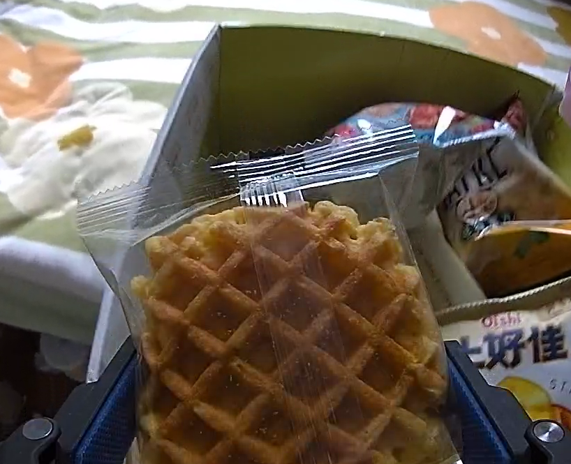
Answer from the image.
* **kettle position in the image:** kettle not found
* **the open cardboard box @ column 218, row 85 z-depth:** 267 millimetres
